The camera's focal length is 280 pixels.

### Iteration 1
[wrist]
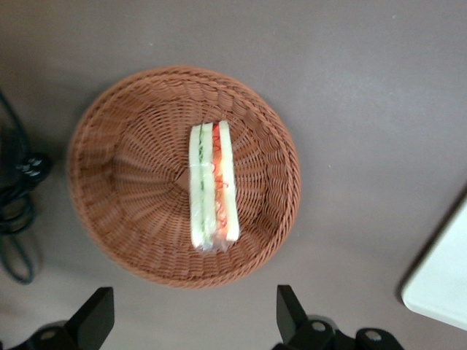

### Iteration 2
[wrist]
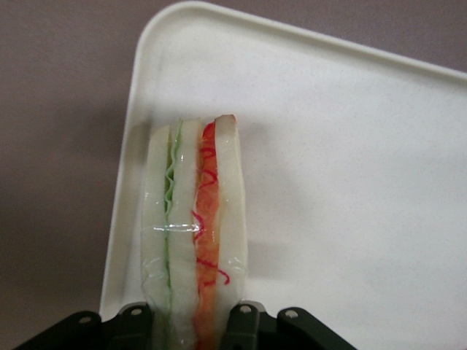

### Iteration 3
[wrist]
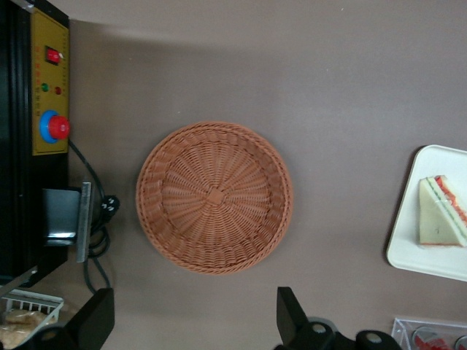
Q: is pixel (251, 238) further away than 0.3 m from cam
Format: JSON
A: {"estimate": true}
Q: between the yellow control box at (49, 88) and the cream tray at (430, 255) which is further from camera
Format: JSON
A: {"estimate": "cream tray"}
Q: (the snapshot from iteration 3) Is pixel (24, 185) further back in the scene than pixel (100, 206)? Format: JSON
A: {"estimate": false}
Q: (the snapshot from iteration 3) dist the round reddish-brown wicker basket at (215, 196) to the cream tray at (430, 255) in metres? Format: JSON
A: {"estimate_m": 0.47}
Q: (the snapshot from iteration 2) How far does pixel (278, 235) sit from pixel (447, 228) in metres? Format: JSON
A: {"estimate_m": 0.11}
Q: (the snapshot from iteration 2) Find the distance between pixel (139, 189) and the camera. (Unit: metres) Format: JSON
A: {"estimate_m": 0.19}
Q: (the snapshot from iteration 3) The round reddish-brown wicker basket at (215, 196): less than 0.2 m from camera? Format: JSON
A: {"estimate": false}
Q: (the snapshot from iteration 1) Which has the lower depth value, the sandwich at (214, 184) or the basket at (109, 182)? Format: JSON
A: {"estimate": "sandwich"}
